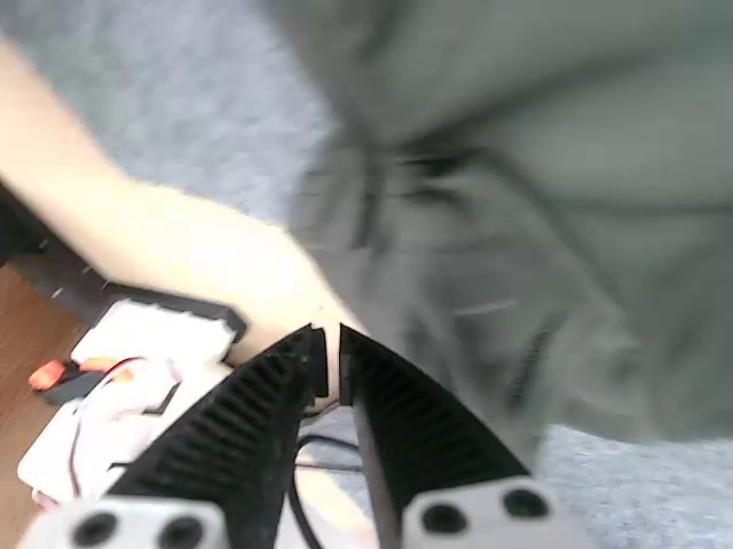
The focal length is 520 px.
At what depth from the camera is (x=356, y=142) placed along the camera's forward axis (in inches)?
5.71

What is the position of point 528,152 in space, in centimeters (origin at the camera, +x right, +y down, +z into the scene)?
(4.3, -2.9, 13.3)

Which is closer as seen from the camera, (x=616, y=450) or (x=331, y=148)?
(x=331, y=148)

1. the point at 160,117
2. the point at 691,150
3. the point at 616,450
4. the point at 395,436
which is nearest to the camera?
the point at 395,436

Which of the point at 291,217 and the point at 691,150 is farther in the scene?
the point at 291,217

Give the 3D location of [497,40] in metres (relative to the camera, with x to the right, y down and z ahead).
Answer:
(0.030, -0.050, 0.115)

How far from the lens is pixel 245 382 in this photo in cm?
10.8

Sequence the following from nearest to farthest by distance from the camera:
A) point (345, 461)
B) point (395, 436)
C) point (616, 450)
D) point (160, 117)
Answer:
point (395, 436) < point (160, 117) < point (616, 450) < point (345, 461)

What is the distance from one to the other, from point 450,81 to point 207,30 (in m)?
0.065

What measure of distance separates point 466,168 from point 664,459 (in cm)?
16.3

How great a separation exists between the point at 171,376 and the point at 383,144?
6.12 inches

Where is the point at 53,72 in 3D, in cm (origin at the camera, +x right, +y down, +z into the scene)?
(-9.2, -5.9, 15.6)

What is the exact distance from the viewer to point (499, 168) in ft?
0.455

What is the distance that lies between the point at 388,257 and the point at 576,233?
5.8cm

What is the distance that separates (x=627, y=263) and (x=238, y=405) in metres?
0.115

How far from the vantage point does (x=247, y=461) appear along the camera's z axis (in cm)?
8.9

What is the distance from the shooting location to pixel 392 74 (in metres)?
0.128

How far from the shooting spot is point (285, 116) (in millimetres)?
147

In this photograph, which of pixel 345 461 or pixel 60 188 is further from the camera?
pixel 345 461

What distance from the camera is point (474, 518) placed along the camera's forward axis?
7.4 cm

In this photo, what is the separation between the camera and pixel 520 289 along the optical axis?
0.168m

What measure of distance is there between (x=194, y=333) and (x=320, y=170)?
106mm

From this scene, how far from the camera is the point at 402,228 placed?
0.531 feet
